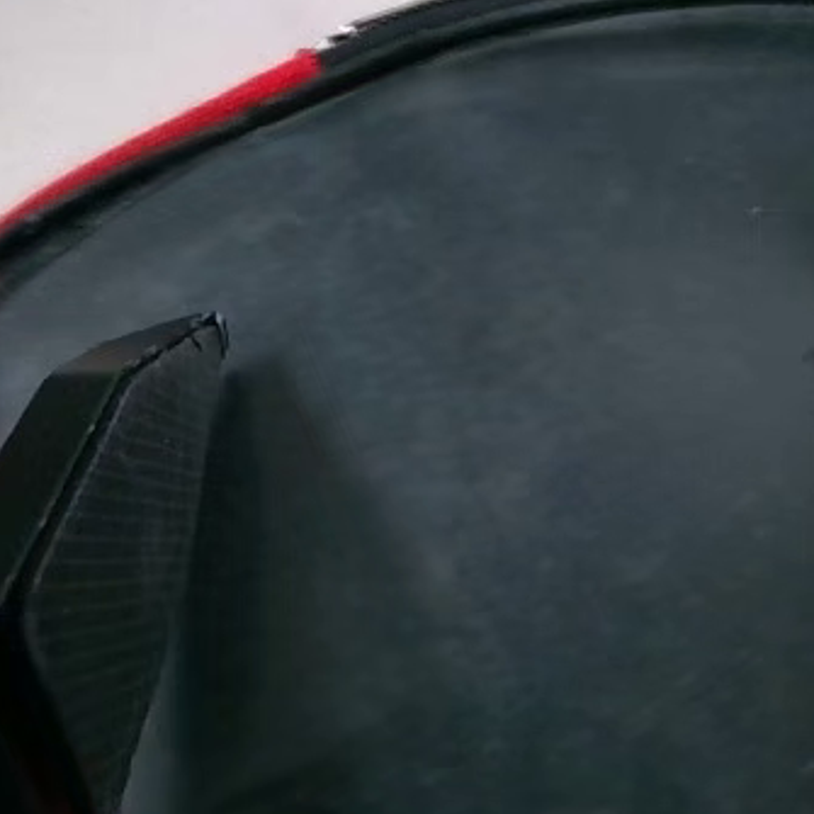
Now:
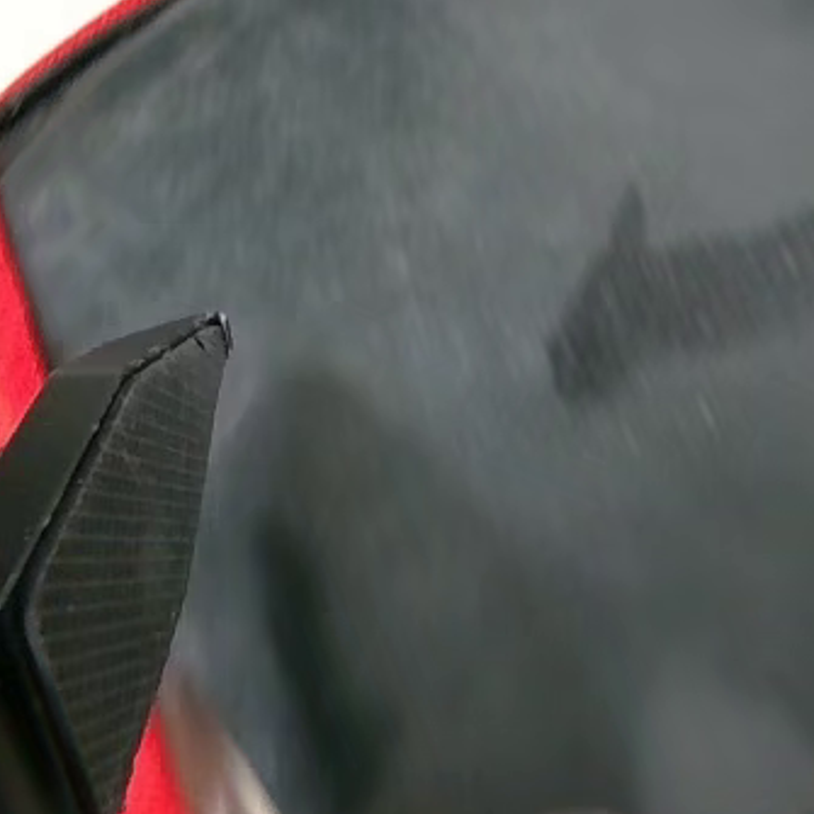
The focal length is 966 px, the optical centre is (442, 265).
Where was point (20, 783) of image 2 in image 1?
on the gripper
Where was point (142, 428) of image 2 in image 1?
on the gripper
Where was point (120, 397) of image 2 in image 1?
on the gripper
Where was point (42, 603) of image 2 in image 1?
on the gripper
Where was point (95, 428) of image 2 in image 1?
on the gripper
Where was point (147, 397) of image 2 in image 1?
on the gripper
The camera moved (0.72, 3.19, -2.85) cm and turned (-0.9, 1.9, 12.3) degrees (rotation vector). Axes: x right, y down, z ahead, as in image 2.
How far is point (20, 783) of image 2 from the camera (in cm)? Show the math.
In image 1: it moves with the camera, so can't triangulate
Depth by eye ~ 6.4 cm
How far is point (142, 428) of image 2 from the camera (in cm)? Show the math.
In image 1: it moves with the camera, so can't triangulate
Depth by eye ~ 7.9 cm
